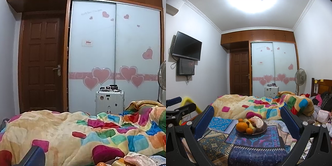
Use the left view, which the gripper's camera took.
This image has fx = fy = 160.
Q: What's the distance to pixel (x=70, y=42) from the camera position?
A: Looks like 230.1cm.
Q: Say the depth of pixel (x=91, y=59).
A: I'd estimate 232.6cm.
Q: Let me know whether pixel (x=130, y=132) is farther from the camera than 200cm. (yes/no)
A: no
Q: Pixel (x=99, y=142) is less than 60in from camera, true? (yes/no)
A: yes
